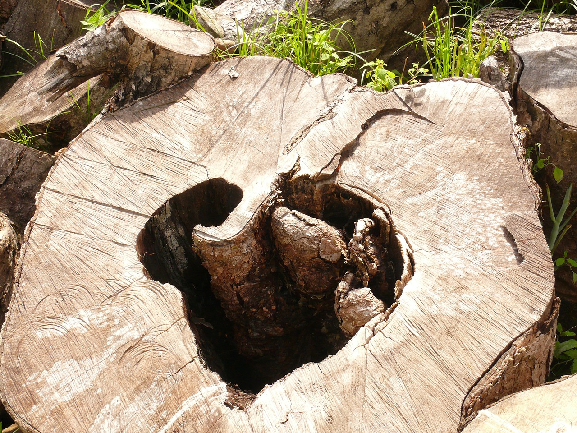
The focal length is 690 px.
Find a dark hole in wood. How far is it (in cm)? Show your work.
Pixel: (298, 307)
Edge pixels: (140, 234), (390, 303)
Apparent size = √((390 - 140)² + (303 - 234)²) = 259 px
Actual size ≈ 43.7 cm
Distance = focal length × actual size / apparent size = 690 × 43.7 / 259 = 116.4 cm
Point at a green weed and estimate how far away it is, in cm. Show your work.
Pixel: (455, 45)
Edge pixels: (414, 40), (506, 48)
Apparent size = √((506 - 414)² + (48 - 40)²) = 92 px
Actual size ≈ 20.6 cm
Distance = focal length × actual size / apparent size = 690 × 20.6 / 92 = 154.5 cm
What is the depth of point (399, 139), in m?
1.114
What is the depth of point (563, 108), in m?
1.197
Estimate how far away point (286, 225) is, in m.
1.050
